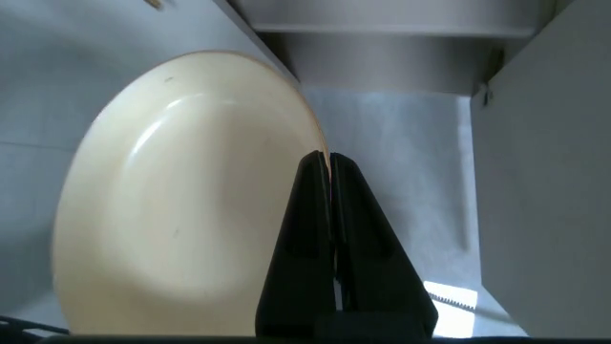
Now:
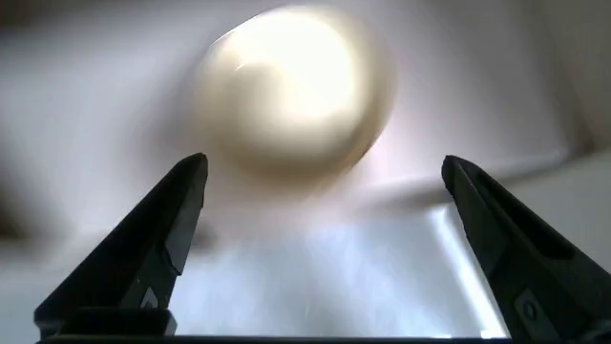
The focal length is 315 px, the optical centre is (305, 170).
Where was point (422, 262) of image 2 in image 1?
[439, 135]
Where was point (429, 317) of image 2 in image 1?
[429, 173]
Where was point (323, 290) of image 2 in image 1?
[360, 136]
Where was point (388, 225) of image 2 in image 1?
[424, 102]
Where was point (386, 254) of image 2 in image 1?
[414, 123]
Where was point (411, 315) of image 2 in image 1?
[417, 169]
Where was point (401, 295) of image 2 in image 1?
[415, 154]
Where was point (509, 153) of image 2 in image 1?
[507, 18]
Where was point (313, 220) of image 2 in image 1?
[371, 75]
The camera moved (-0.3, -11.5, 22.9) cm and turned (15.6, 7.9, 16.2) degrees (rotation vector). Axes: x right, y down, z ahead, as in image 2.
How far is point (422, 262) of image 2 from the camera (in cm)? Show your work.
In image 1: (439, 135)
Lens distortion: small
Corrected for the turn = (439, 135) rotated by (-15.6, -7.9, -16.2) degrees = (387, 192)
Parallax in y = 192 − 262 = -70 px
Pixels from centre = 192 − 170 = 22 px
Depth = (focal length × move down − pixels from centre × move ahead) / parallax = (315 × (-11.5) − 22 × 22.9) / (-70) = (-3622.5 − 503.8) / (-70) = -4126.3 / (-70) = 58.9 cm
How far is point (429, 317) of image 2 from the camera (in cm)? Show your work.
In image 1: (429, 173)
Lens distortion: small
Corrected for the turn = (429, 173) rotated by (-15.6, -7.9, -16.2) degrees = (392, 229)
Parallax in y = 229 − 317 = -88 px
Pixels from centre = 229 − 170 = 59 px
Depth = (focal length × move down − pixels from centre × move ahead) / parallax = (315 × (-11.5) − 59 × 22.9) / (-88) = (-3622.5 − 1351.1) / (-88) = -4973.6 / (-88) = 56.5 cm
